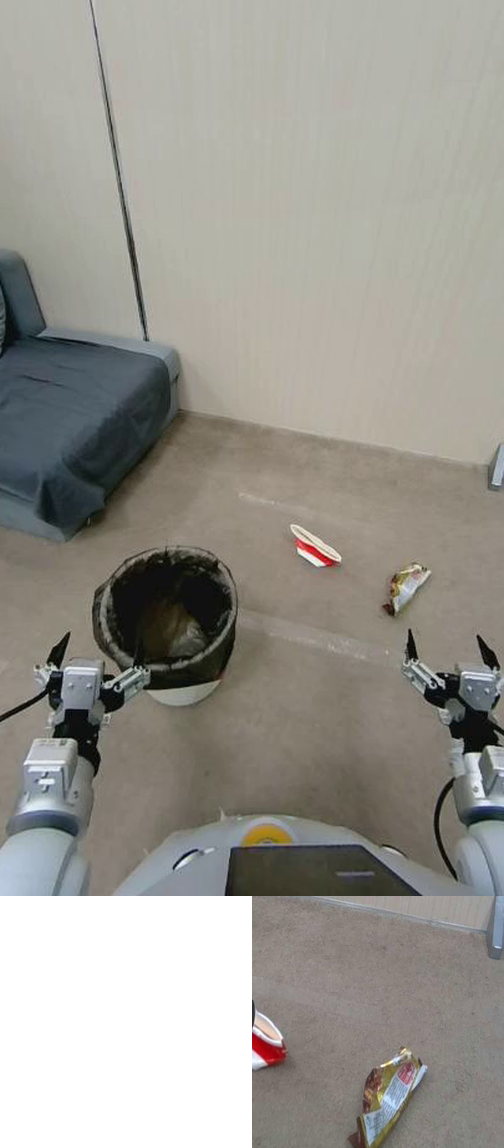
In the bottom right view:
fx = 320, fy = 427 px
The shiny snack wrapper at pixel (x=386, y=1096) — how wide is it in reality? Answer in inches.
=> 2.7 in
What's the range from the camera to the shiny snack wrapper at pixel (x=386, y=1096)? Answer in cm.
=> 52.3 cm
